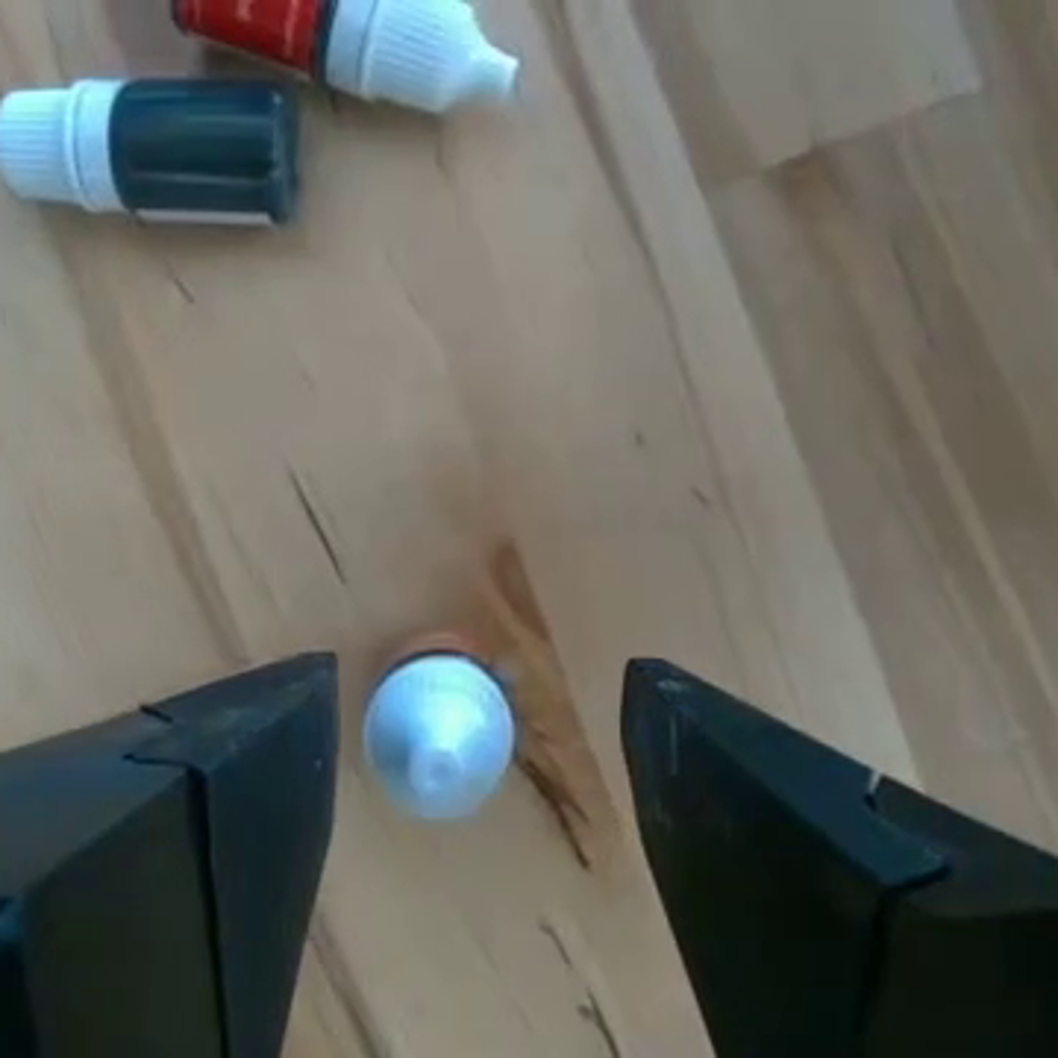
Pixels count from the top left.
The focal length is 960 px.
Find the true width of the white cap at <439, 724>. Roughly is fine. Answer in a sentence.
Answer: I'd estimate 19 mm.
